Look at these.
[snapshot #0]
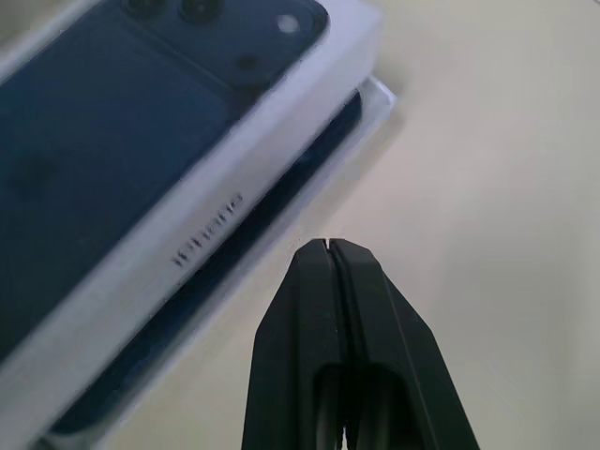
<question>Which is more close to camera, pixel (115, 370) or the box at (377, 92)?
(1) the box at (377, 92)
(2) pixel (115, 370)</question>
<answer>2</answer>
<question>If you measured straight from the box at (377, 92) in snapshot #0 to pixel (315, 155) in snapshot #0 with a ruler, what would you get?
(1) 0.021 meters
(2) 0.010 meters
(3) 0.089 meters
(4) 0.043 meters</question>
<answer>4</answer>
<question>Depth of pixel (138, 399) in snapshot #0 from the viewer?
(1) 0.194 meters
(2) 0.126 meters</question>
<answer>2</answer>
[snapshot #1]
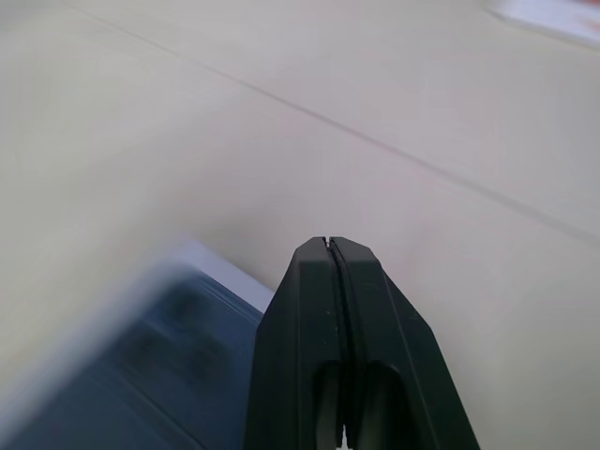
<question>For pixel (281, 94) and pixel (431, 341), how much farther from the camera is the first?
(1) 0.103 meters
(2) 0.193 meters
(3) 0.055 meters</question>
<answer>2</answer>
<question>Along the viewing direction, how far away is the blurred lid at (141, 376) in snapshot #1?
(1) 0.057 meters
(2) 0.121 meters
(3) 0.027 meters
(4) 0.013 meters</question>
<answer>2</answer>
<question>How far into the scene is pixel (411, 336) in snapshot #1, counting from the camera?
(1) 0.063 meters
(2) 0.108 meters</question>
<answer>1</answer>
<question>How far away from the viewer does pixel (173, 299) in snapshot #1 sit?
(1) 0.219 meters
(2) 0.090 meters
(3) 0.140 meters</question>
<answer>3</answer>
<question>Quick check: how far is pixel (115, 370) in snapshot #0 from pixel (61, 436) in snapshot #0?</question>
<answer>0.025 meters.</answer>
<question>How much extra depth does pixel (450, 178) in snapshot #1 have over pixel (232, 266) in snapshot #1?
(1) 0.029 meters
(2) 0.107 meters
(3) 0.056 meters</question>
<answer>3</answer>
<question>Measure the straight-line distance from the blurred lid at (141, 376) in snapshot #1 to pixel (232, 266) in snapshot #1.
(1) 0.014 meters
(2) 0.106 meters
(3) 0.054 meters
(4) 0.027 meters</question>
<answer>3</answer>
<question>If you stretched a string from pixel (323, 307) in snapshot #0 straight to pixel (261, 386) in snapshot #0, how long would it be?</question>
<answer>0.017 meters.</answer>
